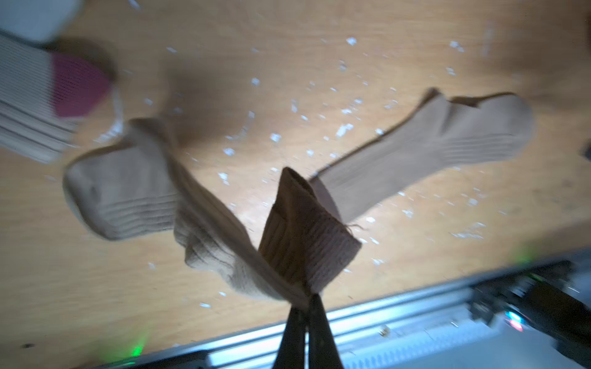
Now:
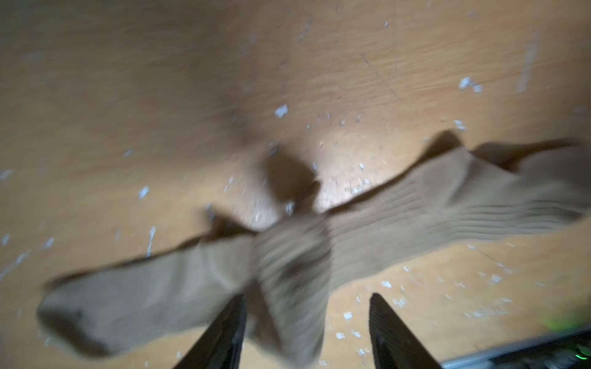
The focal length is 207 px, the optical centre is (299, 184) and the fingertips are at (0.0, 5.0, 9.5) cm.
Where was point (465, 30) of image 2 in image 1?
[453, 12]
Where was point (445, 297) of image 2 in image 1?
[440, 213]
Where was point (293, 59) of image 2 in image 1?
[363, 10]
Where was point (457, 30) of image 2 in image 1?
[449, 11]
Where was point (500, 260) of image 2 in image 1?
[476, 185]
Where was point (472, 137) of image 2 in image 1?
[450, 91]
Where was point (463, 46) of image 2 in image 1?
[453, 21]
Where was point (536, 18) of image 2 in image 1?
[490, 13]
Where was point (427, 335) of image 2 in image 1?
[425, 252]
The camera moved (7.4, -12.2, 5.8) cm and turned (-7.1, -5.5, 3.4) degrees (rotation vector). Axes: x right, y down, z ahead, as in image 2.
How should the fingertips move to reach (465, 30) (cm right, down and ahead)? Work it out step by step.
Same point in image 1: (453, 12)
Lens distortion: small, but non-square pixels can throw off triangulation
Estimated depth ≈ 12.2 cm
Right of the camera ≈ 9.8 cm
Down from the camera ≈ -8.6 cm
Offset = (right, down, depth) - fingertips = (9.8, -8.6, 12.2) - (0.0, 5.0, 9.5) = (9.8, -13.6, 2.7) cm
Between the fingers? no
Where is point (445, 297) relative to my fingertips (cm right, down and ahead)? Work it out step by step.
Same point in image 1: (440, 213)
Lens distortion: small
With the camera's turn undone = (440, 213) rotated by (7.1, 5.5, -3.4) degrees = (471, 179)
Parallax in y = 179 - 297 = -118 px
Pixels from centre = 179 - 184 = -5 px
Depth = (focal length · move down - pixels from centre · move ahead) / parallax = (207 · (-12.2) - (-5) · 5.8) / (-118) = (-2525.4 - (-29)) / (-118) = -2496.4 / (-118) = 21.2 cm
Right of the camera ≈ 15.0 cm
Down from the camera ≈ 10.8 cm
Offset = (right, down, depth) - fingertips = (15.0, 10.8, 21.2) - (0.0, 5.0, 9.5) = (15.0, 5.8, 11.7) cm
Between the fingers? no
